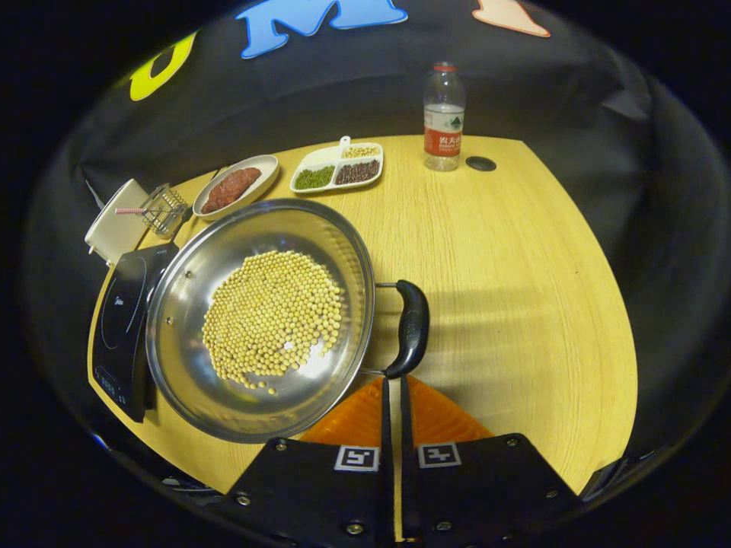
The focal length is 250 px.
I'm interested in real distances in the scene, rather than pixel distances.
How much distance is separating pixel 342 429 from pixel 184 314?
27.2 centimetres

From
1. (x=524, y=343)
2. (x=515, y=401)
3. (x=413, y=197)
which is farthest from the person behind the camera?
(x=413, y=197)

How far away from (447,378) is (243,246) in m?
0.287

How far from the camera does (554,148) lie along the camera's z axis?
37.2 cm

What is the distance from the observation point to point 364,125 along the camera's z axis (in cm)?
44.9

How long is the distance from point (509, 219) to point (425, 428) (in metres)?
0.295

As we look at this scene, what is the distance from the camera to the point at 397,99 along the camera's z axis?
37.6cm

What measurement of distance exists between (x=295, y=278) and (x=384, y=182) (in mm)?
221

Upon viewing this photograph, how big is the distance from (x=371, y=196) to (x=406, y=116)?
273mm

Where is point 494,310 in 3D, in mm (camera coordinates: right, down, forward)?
(125, 41, 211)

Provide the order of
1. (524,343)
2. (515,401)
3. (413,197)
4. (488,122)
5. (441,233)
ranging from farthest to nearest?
1. (488,122)
2. (413,197)
3. (441,233)
4. (524,343)
5. (515,401)

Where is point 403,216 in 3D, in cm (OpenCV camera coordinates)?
(4.9, -8.5, 30.6)

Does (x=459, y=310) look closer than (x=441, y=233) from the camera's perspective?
Yes

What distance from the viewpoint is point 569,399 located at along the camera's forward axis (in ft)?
0.453

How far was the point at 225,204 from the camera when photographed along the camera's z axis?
389 millimetres

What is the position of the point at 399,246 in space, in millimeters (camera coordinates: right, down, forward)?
(39, -36, 278)

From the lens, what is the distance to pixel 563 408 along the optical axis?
0.444ft

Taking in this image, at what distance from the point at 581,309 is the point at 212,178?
81.6cm

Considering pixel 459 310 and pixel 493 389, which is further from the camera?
pixel 459 310

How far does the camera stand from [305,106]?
15.85 inches

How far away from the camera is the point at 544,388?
154 millimetres

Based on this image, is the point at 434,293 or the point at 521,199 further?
the point at 521,199

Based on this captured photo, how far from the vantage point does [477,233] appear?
26.9cm
